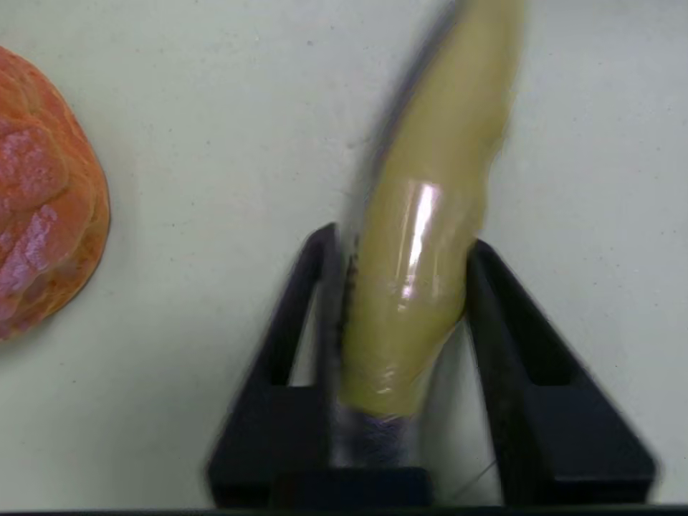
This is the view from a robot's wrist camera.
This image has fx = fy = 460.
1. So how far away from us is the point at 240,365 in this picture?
12.8 centimetres, roughly.
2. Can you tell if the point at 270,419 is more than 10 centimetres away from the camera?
nope
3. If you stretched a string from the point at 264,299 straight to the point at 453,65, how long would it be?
Around 7.6 centimetres.
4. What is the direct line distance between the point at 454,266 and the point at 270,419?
Looks like 5.2 centimetres.
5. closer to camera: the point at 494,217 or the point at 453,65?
That would be the point at 453,65.
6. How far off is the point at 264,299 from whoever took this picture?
Looks like 12.7 centimetres.
